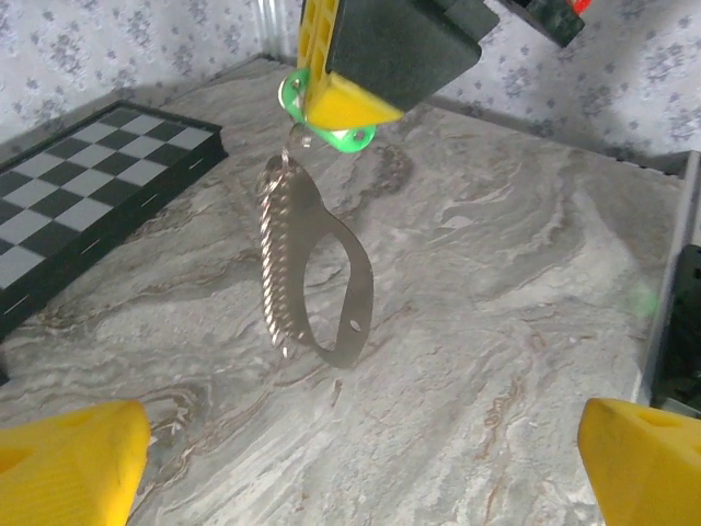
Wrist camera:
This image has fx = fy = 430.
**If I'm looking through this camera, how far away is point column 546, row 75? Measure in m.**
Maybe 0.620 m.

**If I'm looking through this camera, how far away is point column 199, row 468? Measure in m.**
Maybe 0.297 m.

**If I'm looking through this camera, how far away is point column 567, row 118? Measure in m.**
Maybe 0.640 m.

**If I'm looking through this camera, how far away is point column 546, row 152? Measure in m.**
Maybe 0.569 m.

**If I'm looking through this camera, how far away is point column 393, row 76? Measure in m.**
Maybe 0.151 m.

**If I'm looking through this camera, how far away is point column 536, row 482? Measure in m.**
Maybe 0.289 m.

